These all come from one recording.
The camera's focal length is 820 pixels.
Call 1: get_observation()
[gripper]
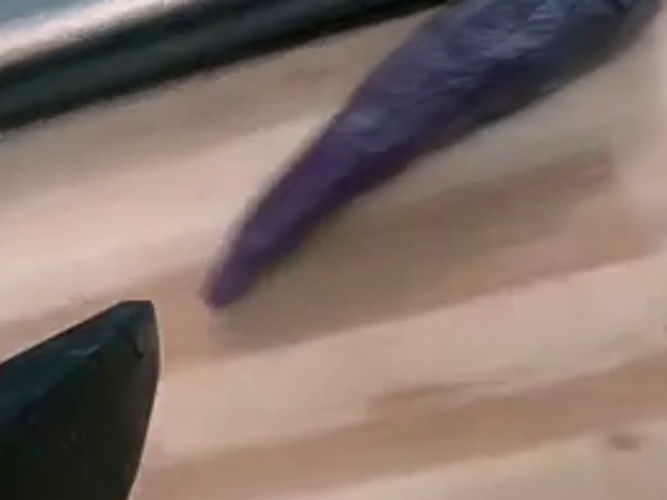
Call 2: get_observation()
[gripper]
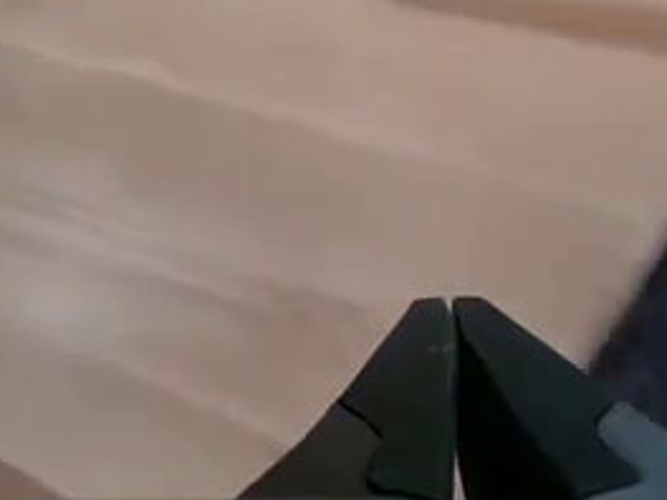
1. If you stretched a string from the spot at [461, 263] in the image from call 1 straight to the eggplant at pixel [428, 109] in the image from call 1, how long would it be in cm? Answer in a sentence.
The distance is about 4.8 centimetres.
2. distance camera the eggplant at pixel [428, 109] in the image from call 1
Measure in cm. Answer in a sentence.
I'd say 23.4 centimetres.
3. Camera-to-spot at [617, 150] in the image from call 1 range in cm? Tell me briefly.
Depth: 23.9 centimetres.
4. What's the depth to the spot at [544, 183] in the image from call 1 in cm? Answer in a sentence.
It's about 24.4 centimetres away.
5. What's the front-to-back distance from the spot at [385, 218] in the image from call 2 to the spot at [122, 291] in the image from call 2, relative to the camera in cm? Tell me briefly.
Close to 3.6 centimetres.
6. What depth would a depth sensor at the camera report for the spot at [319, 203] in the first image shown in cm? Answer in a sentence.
The camera is 24.8 centimetres from the spot at [319, 203] in the first image shown.
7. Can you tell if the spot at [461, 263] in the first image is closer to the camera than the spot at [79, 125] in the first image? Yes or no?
Yes.
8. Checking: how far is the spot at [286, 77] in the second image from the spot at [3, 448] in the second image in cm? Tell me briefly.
Roughly 15.4 centimetres.
